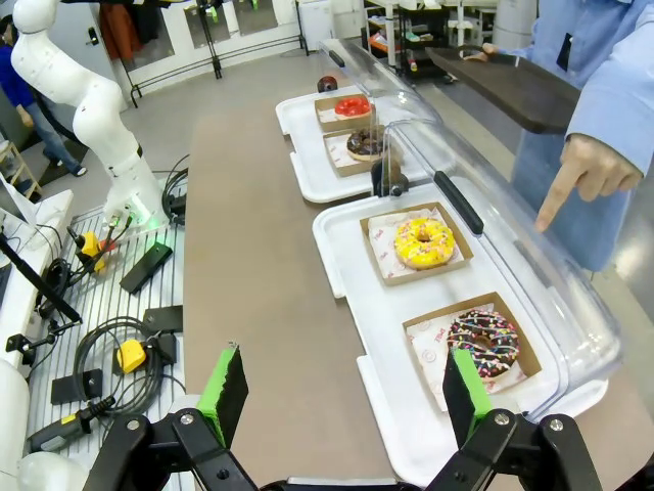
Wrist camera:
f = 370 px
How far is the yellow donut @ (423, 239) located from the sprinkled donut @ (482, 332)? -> Around 19.3cm.
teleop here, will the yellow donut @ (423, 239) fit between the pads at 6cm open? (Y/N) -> N
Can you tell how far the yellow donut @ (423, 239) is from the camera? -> Roughly 57.5cm.
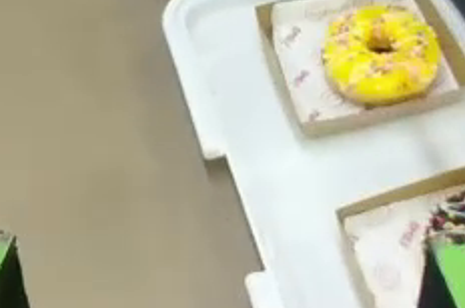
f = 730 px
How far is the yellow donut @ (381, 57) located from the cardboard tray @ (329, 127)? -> Around 6.7cm.
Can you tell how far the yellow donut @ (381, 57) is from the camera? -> Roughly 53.9cm.
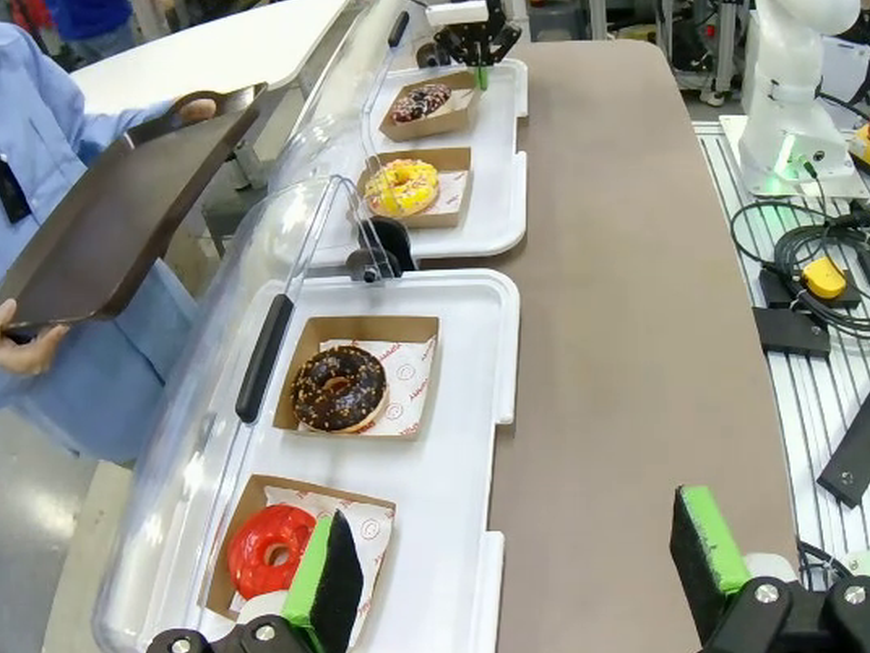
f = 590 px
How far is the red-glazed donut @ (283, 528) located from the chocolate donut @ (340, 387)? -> Around 14.6cm.
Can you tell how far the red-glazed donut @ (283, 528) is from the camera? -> Roughly 45.9cm.
